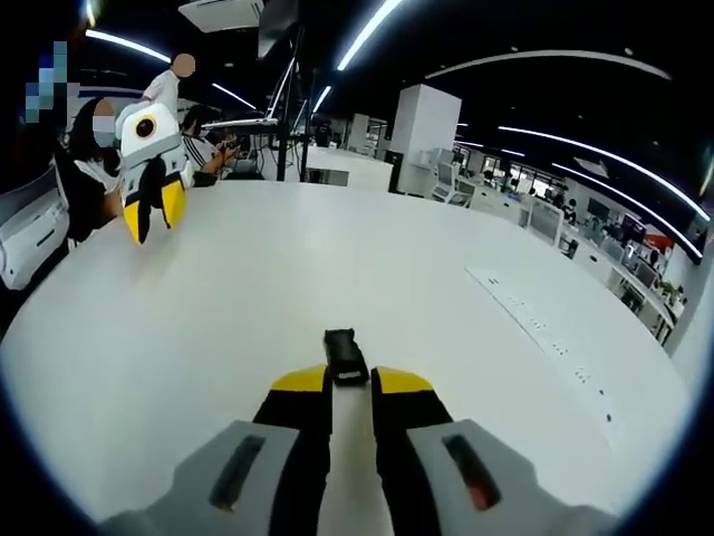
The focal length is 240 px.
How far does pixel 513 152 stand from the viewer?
163.23 inches

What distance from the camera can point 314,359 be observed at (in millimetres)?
142

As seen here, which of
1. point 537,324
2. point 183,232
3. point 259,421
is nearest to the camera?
point 259,421

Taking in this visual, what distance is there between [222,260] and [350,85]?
6.001 metres

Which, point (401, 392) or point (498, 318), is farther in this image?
point (498, 318)

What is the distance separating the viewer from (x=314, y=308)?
0.185 metres

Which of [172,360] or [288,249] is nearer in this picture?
[172,360]

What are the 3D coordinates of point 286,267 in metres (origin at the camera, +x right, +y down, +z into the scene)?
(-0.070, 0.000, 0.229)

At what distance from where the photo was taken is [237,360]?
12.8 cm

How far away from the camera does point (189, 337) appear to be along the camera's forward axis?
129 mm

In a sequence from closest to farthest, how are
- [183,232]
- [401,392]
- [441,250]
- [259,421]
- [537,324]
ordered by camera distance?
[259,421] < [401,392] < [537,324] < [183,232] < [441,250]

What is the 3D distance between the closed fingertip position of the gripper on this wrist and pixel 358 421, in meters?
0.036

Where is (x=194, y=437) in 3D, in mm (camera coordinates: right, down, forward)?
(-83, 88, 75)

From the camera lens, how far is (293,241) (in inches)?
11.00

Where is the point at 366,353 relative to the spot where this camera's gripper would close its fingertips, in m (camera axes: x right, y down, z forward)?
(-0.004, 0.004, 0.026)

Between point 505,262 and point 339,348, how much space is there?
0.352 metres

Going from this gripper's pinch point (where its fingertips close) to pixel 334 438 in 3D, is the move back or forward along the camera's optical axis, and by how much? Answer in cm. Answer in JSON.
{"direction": "back", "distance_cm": 3.3}

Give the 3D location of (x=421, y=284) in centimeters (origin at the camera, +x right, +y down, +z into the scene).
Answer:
(7.0, 1.8, 24.5)

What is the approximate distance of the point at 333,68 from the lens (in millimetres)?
3600

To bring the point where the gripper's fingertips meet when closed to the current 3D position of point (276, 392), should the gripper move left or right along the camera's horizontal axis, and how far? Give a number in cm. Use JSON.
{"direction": "left", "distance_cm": 4.4}

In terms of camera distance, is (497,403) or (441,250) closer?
(497,403)

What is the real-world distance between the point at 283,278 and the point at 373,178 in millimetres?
1992

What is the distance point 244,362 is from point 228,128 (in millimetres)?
845

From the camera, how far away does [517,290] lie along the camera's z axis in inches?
10.67

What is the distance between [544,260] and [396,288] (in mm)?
469

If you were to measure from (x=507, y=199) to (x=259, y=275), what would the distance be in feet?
9.150

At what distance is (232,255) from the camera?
23.0 centimetres
